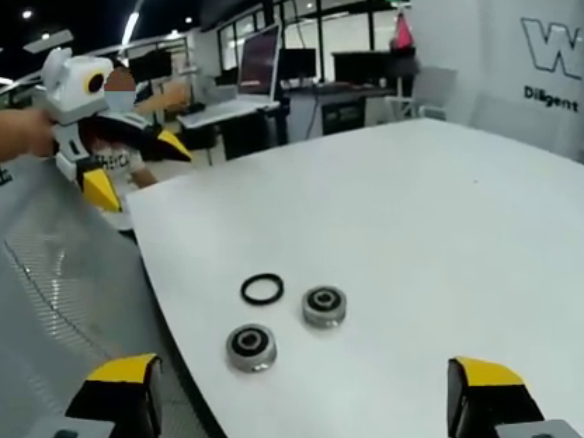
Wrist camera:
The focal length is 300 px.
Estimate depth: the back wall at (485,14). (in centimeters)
Approx. 146.7 centimeters.

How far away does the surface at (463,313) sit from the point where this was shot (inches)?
Approx. 9.9 inches.

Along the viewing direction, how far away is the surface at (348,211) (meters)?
Approx. 0.454 meters.

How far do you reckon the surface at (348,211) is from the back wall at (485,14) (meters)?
Approx. 2.260 meters.

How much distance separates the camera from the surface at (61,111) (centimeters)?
Approx. 21.6 centimeters.

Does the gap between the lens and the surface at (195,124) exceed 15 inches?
Yes.

